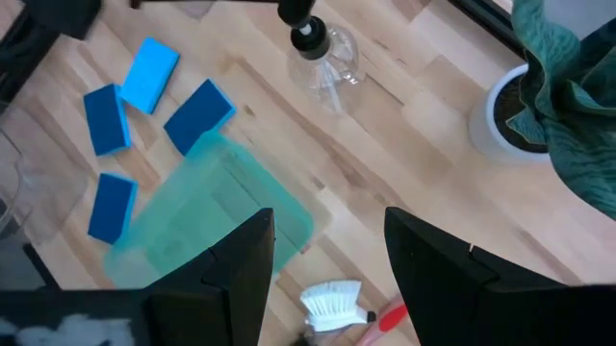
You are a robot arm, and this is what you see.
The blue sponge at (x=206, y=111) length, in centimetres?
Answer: About 11 centimetres, I think.
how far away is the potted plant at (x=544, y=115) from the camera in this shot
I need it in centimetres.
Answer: Roughly 22 centimetres from the viewpoint.
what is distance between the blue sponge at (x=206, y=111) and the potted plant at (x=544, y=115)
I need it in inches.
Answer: Around 16 inches, point to point.
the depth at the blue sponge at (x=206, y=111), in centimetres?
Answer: Maybe 45 centimetres.
